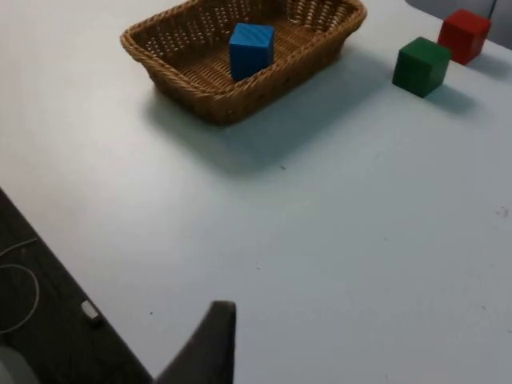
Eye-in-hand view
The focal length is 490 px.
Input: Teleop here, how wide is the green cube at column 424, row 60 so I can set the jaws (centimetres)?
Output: 6.6 cm
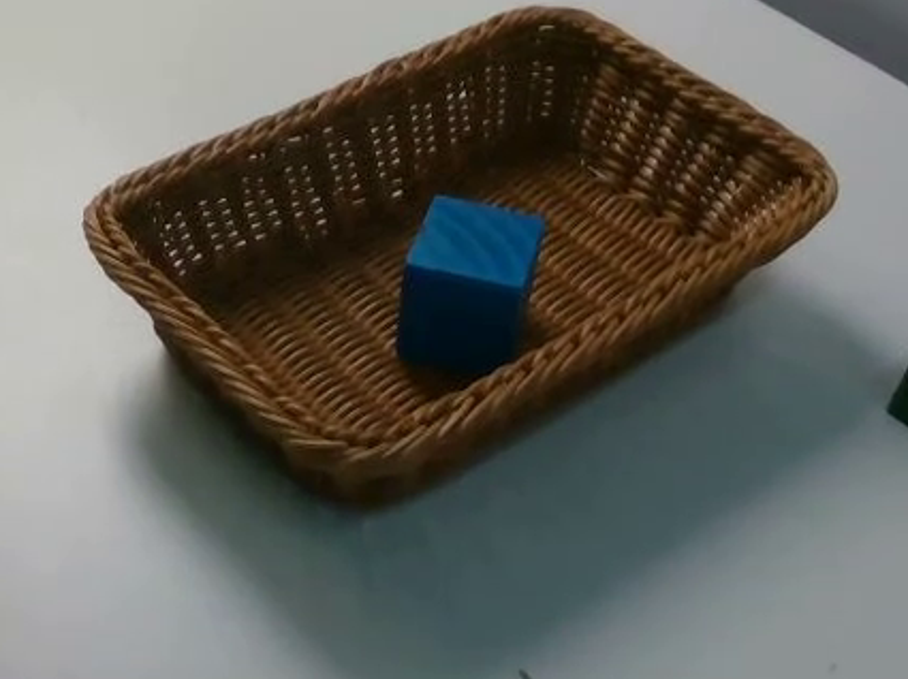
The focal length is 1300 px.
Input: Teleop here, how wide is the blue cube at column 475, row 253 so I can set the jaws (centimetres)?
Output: 5.0 cm
